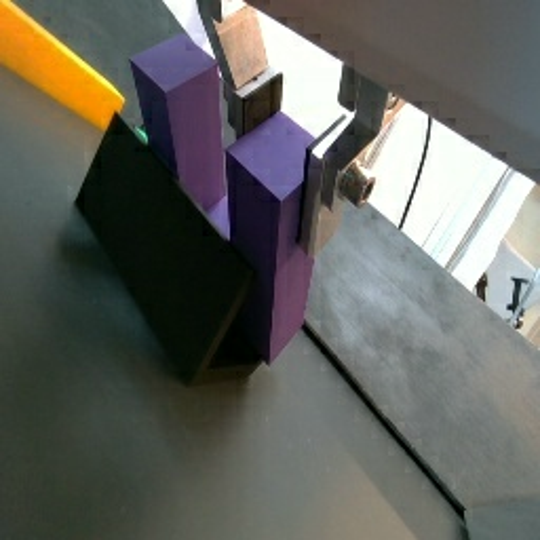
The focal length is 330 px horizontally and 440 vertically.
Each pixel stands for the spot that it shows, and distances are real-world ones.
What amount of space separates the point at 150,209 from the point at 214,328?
60 mm

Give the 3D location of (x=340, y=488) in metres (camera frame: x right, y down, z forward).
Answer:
(0.041, 0.087, 0.176)

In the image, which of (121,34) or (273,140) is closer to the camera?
(273,140)

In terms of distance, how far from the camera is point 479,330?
1.261 ft

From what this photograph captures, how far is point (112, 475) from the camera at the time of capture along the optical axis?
3.60 inches

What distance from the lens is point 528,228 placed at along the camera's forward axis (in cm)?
222.1

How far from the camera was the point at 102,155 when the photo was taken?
190 mm

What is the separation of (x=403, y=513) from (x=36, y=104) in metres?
0.37

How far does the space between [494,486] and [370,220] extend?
268 millimetres

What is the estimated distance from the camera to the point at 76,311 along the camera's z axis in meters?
0.13

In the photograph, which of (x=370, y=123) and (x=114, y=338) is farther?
(x=114, y=338)

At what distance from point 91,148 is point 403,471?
13.54 inches

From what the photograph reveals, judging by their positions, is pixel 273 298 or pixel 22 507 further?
pixel 273 298

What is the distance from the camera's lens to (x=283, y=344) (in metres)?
0.18

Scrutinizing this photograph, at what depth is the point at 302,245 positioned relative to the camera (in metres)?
0.13

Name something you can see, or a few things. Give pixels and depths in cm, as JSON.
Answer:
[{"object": "black fixture", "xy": [150, 254], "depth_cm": 16.4}]

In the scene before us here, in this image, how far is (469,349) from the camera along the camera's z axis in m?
0.37

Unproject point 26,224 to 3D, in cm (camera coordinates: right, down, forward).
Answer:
(-10.7, -1.6, 14.8)
